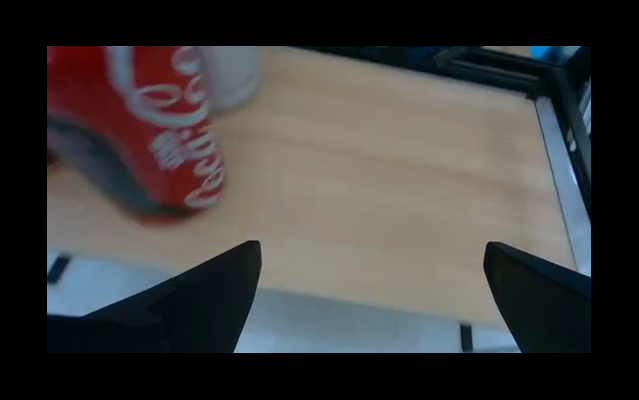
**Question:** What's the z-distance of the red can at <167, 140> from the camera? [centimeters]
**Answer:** Approximately 12.1cm.

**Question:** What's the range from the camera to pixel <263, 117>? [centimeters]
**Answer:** Approximately 22.4cm.

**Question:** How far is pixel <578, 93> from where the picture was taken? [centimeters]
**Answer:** Approximately 46.9cm.

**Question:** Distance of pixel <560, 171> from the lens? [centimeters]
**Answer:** Approximately 42.8cm.

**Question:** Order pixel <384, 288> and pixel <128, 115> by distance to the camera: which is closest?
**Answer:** Pixel <128, 115>.

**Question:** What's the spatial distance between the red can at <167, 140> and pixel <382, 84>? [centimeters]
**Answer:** Approximately 18.9cm.

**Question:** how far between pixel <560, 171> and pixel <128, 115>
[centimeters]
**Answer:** Approximately 52.3cm.

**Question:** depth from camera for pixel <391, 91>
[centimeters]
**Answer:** Approximately 25.3cm.

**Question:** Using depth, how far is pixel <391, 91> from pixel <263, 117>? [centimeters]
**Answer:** Approximately 10.7cm.

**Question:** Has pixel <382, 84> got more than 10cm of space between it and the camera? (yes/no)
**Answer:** Yes.

